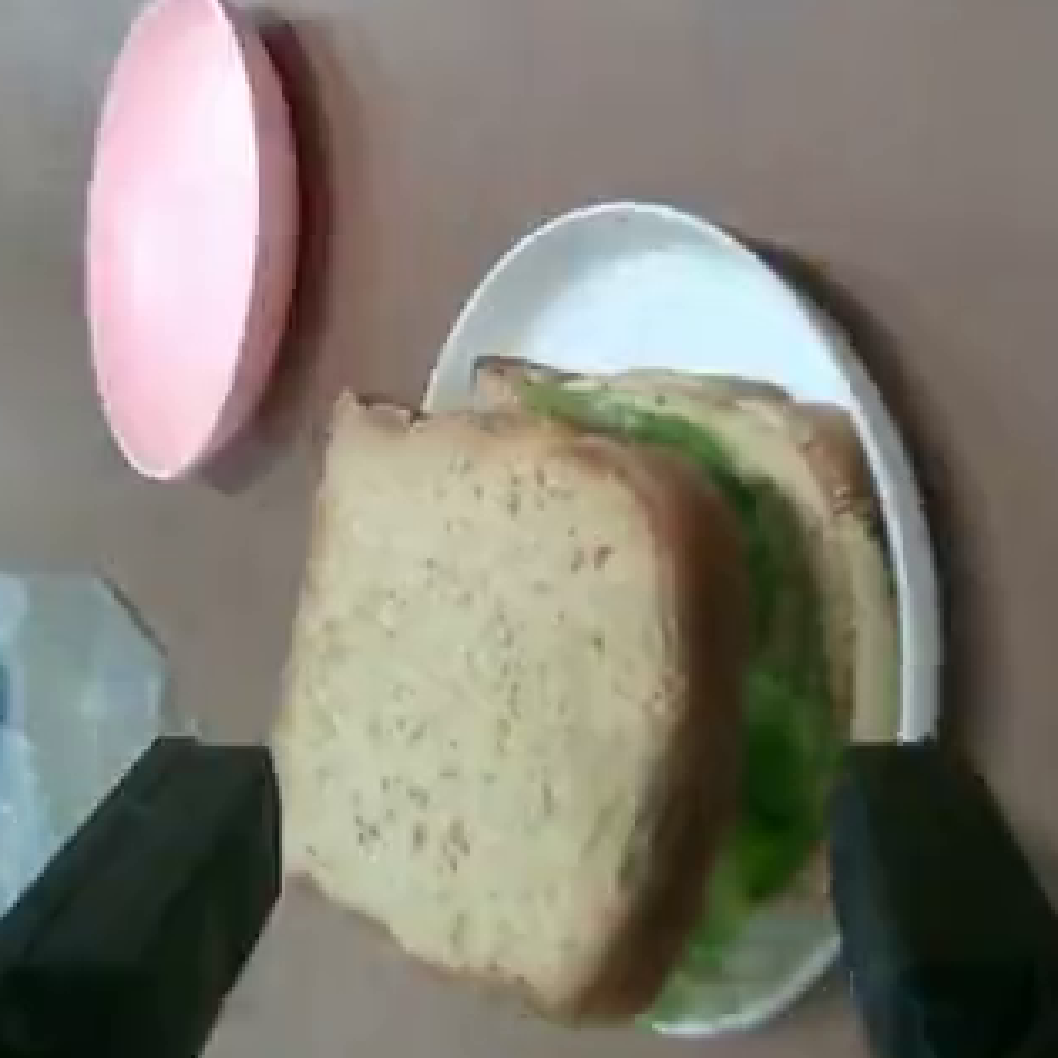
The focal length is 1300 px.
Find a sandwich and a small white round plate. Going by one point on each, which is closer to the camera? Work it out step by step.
Sandwich: pixel (592, 636), depth ≈ 22.6 cm
Small white round plate: pixel (616, 283), depth ≈ 31.9 cm
Comparison: 22.6 < 31.9
Closer: sandwich
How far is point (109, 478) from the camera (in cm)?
65.5
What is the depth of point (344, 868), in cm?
27.0
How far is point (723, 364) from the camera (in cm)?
28.9
